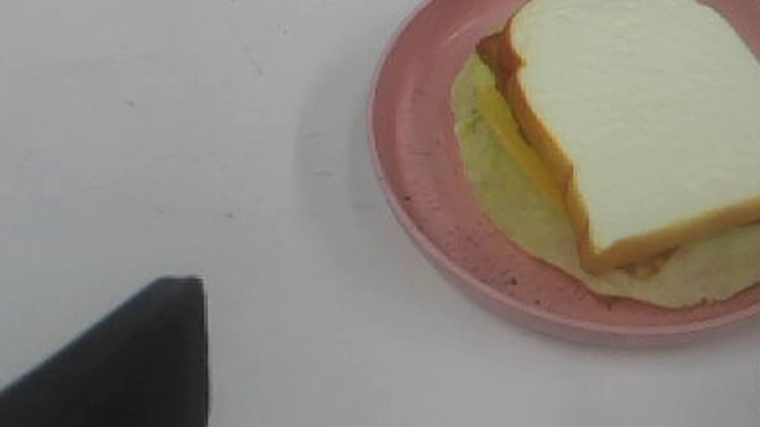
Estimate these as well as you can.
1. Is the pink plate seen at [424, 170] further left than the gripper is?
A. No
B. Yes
B
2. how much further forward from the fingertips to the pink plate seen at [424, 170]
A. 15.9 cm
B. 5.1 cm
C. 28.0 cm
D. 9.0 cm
C
